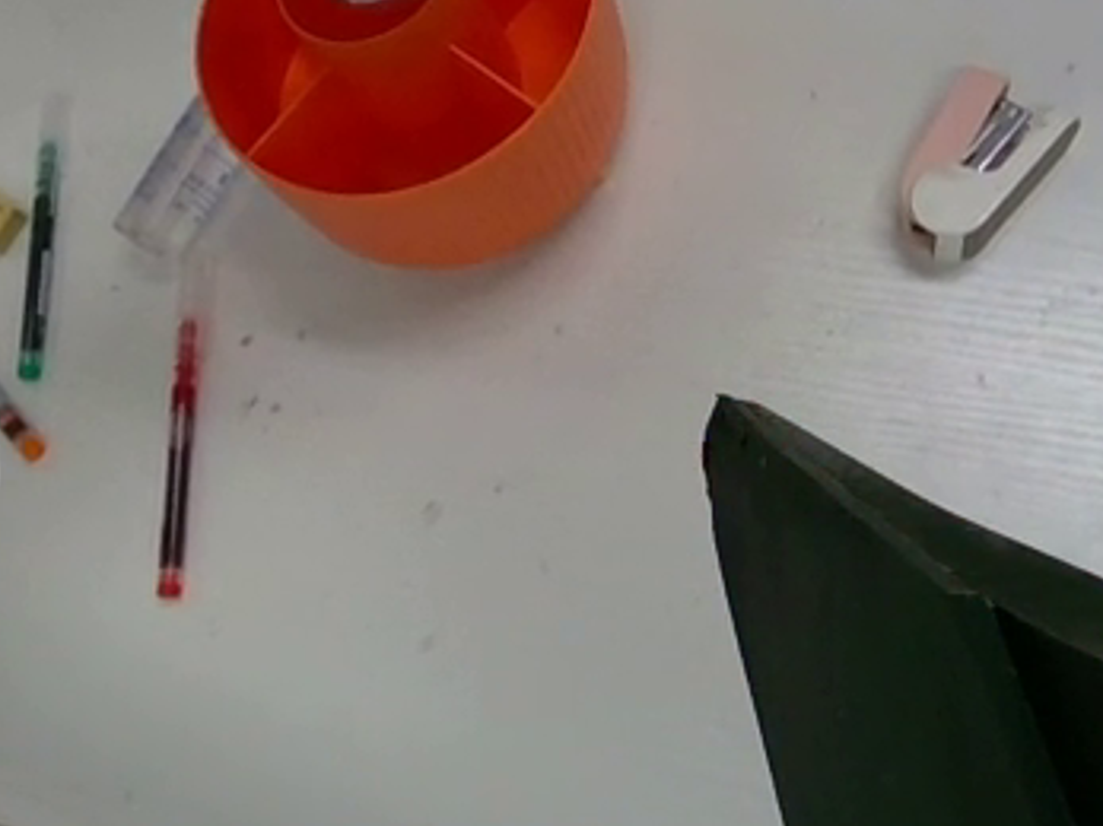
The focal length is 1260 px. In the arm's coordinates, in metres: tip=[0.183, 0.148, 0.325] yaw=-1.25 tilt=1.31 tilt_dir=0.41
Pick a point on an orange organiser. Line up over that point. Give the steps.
Orange organiser: pixel (433, 128)
Spot straight below the gripper: (686, 690)
Error right in the picture ≈ -0.060 m
Error up in the picture ≈ 0.185 m
Picture right, in the arm's axes = (cos(yaw), sin(yaw)) = (cos(-1.25), sin(-1.25)) = (0.315, -0.949)
Picture up, in the arm's axes = (-sin(yaw), cos(yaw)) = (0.949, 0.315)
Move = error right * picture right + error up * picture up = -0.060 * (0.315, -0.949) + 0.185 * (0.949, 0.315) = (0.157, 0.115) m
Goal = tip + move = (0.183, 0.148) + (0.157, 0.115) = (0.340, 0.263) m
Distance to move = sqrt(0.157^2 + 0.115^2) = 0.195 m
Lined up to begin with (within 0.02 m)? 0.195 >= 0.02, so no
